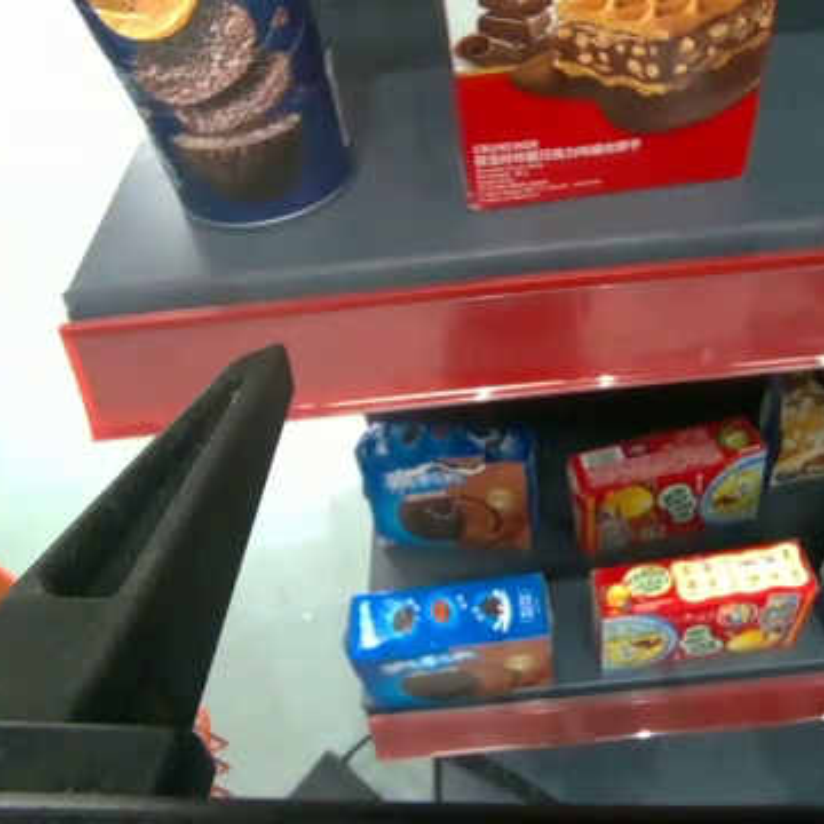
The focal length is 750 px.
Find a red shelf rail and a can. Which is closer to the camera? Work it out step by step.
Red shelf rail: pixel (584, 330), depth ≈ 24.9 cm
Can: pixel (218, 60), depth ≈ 22.4 cm
Depths: 22.4 < 24.9
Closer: can
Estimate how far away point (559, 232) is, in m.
0.248
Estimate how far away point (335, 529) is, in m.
1.377
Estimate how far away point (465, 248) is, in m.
0.246
